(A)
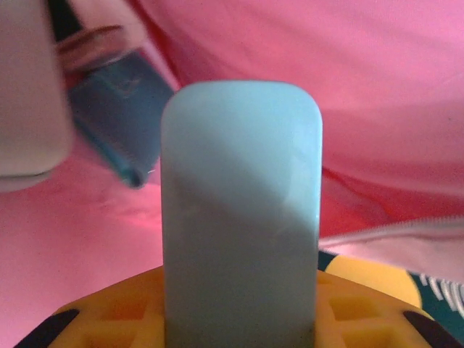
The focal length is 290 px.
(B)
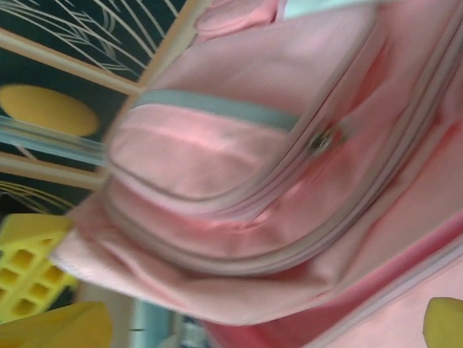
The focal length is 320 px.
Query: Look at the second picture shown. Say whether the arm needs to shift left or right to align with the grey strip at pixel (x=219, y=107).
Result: left
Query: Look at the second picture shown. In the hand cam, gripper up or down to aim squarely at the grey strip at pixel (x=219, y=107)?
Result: up
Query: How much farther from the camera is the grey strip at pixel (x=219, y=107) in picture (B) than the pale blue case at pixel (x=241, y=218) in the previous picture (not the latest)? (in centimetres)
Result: 11.1 centimeters
